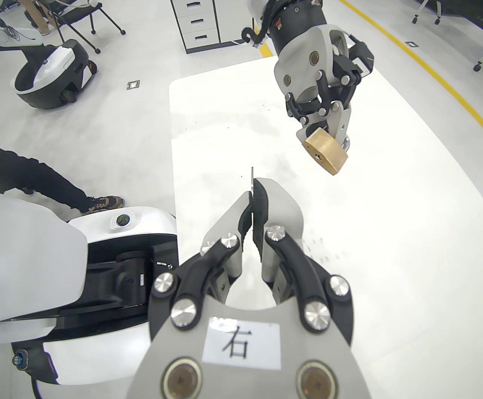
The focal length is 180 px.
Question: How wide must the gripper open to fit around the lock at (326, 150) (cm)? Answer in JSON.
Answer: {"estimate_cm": 2.8}

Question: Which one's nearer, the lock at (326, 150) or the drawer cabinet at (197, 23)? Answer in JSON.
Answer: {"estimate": "lock"}

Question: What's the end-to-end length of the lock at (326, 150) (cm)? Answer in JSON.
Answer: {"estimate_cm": 4.6}

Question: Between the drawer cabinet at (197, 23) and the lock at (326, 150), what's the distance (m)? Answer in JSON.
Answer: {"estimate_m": 2.269}

